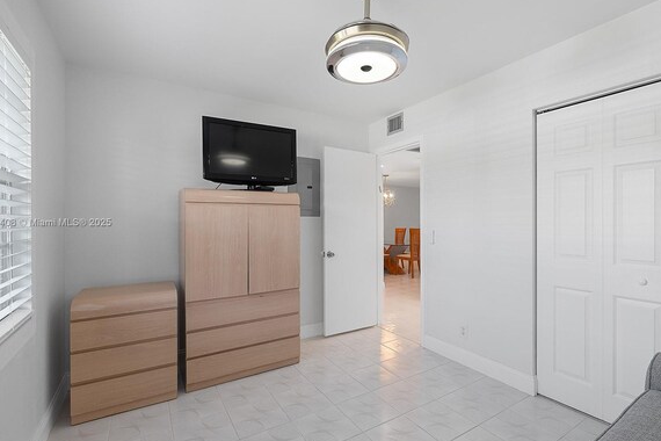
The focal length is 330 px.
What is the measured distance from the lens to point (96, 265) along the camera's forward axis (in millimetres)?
2651

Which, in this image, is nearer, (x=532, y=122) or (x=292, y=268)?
(x=532, y=122)

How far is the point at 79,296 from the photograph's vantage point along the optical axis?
7.37 feet

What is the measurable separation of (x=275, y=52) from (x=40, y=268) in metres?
2.02

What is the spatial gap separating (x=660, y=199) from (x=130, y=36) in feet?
11.1

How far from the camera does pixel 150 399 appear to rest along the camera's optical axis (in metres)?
2.28

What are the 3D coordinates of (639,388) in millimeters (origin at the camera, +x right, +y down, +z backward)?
(1828, 991, -1920)

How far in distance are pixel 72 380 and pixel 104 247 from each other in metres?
1.02

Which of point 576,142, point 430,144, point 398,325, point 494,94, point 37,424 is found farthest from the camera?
point 398,325

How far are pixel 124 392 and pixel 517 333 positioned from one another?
2836 mm

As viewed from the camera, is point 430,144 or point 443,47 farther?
point 430,144

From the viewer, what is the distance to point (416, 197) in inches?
425

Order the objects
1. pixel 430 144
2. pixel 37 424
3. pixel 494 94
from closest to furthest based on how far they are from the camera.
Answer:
1. pixel 37 424
2. pixel 494 94
3. pixel 430 144

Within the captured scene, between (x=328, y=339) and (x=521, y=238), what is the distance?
215 centimetres

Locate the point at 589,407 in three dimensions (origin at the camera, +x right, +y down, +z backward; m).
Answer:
(1.69, 1.22, -2.12)

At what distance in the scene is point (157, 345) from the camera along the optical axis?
230cm

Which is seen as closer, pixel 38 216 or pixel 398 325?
pixel 38 216

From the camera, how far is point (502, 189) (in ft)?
8.58

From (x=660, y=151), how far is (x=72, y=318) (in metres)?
3.58

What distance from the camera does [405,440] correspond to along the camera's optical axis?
1.91m

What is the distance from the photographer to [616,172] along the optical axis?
79.0 inches

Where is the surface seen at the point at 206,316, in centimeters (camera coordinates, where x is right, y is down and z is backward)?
(-95, 74, -255)

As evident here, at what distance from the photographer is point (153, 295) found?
232 cm
